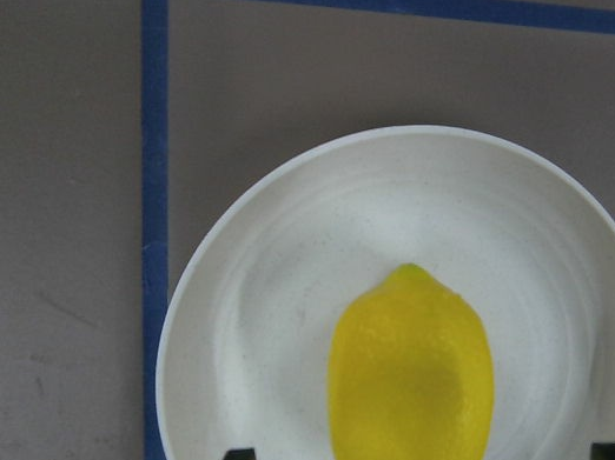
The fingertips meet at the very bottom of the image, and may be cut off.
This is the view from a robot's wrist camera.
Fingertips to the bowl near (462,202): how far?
10.9 centimetres
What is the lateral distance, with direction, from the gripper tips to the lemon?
0.2 centimetres to the left
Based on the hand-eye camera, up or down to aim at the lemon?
up
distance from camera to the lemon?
17.9 centimetres
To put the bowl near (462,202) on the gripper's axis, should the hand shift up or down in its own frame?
up
